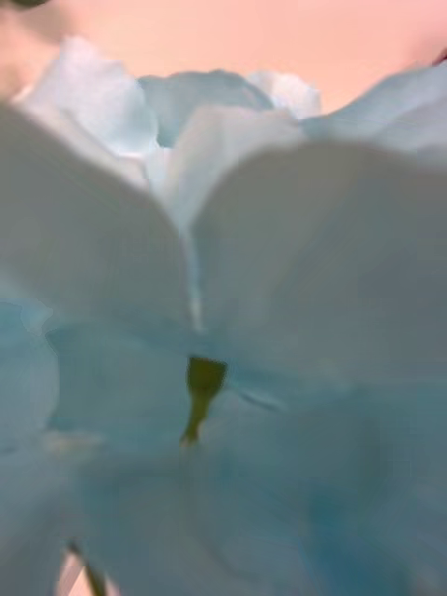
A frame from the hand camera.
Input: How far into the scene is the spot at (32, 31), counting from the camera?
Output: 0.244 metres.
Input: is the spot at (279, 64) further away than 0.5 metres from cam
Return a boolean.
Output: False
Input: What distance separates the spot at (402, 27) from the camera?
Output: 0.277 metres.
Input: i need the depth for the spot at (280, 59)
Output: 0.270 metres.
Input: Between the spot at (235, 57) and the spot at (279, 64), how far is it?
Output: 0.034 metres.
